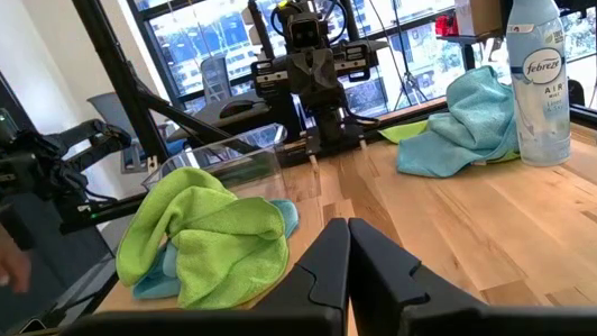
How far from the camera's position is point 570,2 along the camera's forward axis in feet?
6.86

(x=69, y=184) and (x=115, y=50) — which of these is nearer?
(x=115, y=50)

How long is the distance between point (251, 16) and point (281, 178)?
206.6cm

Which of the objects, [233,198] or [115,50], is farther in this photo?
[115,50]

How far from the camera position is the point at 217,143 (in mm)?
750

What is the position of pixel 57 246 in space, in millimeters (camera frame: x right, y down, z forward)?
(-1630, 534, 2525)

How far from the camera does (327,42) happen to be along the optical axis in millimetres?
599

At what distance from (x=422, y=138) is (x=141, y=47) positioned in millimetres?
3603

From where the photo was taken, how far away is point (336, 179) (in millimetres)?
638

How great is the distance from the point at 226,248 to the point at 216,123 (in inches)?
33.72

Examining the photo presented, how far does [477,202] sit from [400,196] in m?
0.11

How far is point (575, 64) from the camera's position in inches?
124.14

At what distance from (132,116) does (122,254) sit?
35.8 centimetres

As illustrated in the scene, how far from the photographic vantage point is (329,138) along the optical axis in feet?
2.48

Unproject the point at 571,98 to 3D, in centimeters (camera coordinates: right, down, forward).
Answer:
(46.7, -11.9, 59.4)

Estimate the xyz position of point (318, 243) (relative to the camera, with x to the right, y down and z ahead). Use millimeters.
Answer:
(5, 18, 86)

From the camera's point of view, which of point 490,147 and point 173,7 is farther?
point 173,7

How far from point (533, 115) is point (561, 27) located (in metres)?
0.10

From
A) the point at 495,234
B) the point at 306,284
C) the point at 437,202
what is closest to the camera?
the point at 306,284

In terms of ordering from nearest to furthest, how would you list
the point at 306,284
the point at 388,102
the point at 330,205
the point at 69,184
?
the point at 306,284
the point at 330,205
the point at 69,184
the point at 388,102

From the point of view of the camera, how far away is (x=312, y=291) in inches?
2.48

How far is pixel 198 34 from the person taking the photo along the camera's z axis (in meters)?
3.62

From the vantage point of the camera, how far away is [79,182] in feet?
2.76
